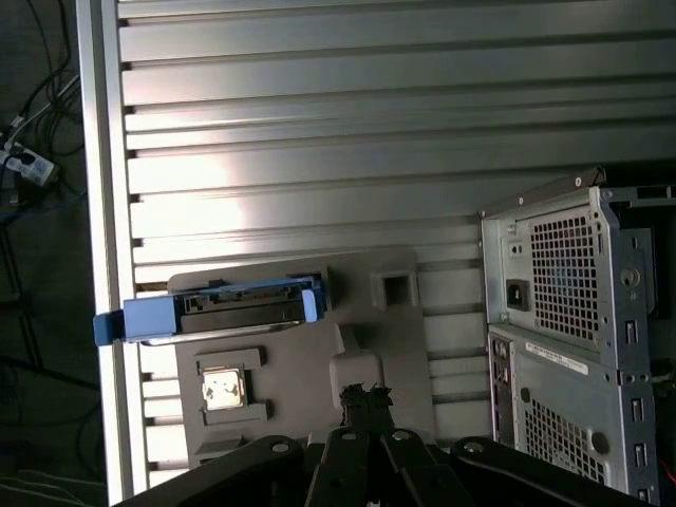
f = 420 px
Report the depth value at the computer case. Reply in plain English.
From where the picture was taken, the computer case is about 265 mm away.

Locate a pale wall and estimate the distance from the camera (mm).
I can't tell, because I don't see any pale wall.

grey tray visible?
Yes.

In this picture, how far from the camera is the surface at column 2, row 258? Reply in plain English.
Relative to the camera, the surface at column 2, row 258 sits at a depth of 1148 mm.

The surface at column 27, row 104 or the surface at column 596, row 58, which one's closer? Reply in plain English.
Of the surface at column 596, row 58 and the surface at column 27, row 104, the camera is closer to the surface at column 596, row 58.

